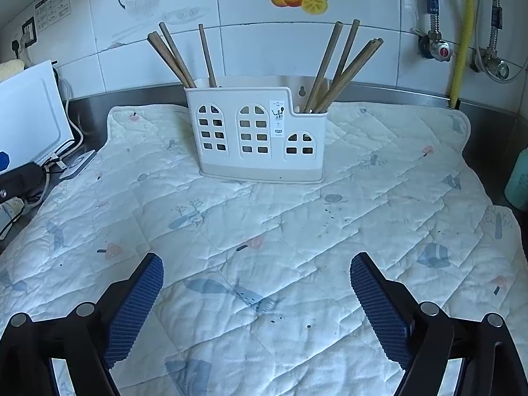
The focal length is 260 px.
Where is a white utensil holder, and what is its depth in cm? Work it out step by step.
Position in the image: (252, 128)
Edges: (193, 129), (325, 129)
Apparent span = 325 - 193 = 132 px
Actual span ~ 18.7 cm
Depth = focal length * actual span / apparent span = 260 * 18.7 / 132 = 36.8 cm
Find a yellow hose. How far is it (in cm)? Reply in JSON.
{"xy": [453, 86], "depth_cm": 36.6}
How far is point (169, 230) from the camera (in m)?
0.318
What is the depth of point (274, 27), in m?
0.412
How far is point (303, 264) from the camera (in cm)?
26.5
